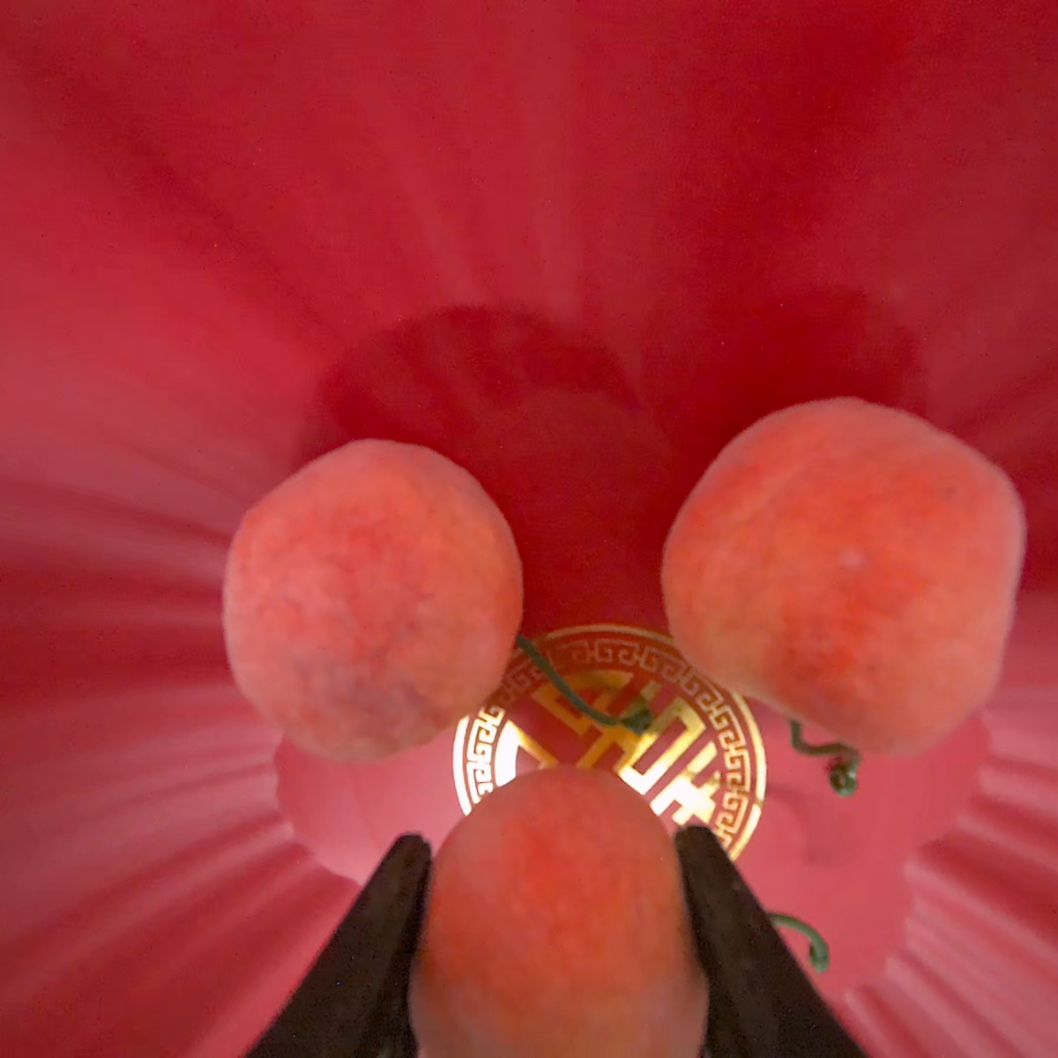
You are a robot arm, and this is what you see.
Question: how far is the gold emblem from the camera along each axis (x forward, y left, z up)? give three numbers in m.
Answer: 0.113, -0.027, -0.042

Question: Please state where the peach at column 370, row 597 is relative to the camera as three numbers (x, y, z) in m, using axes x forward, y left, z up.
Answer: 0.070, 0.022, -0.008

